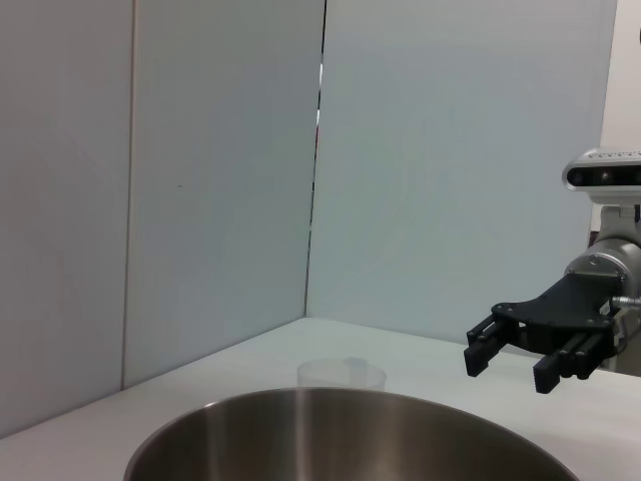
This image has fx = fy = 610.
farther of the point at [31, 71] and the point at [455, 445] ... the point at [31, 71]
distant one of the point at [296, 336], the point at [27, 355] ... the point at [296, 336]
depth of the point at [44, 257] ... 20.0 inches
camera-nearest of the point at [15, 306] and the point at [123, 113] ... the point at [15, 306]
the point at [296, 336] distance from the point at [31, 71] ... 19.3 inches
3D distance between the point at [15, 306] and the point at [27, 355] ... 1.8 inches
